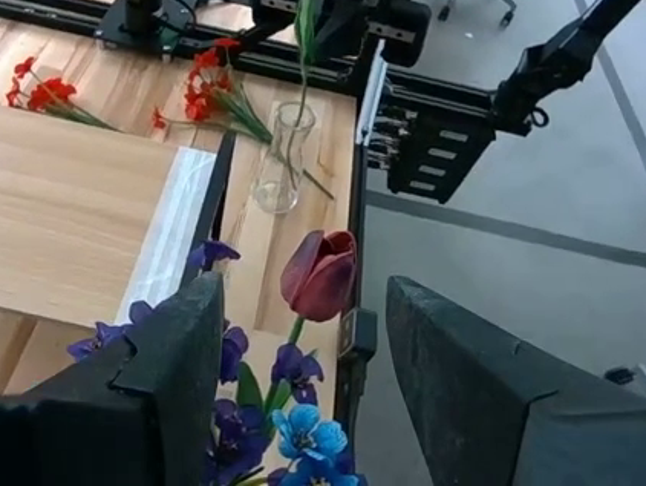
Q: Is the gap between the fingertips and the flower @ x=319, y=272 smaller than 70 mm?
A: no
